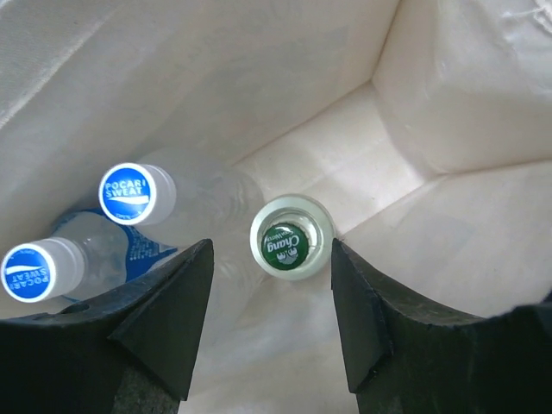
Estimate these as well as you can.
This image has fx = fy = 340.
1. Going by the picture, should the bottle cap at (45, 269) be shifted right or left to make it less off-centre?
Right
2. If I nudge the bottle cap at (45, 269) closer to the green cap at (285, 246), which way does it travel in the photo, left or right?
Right
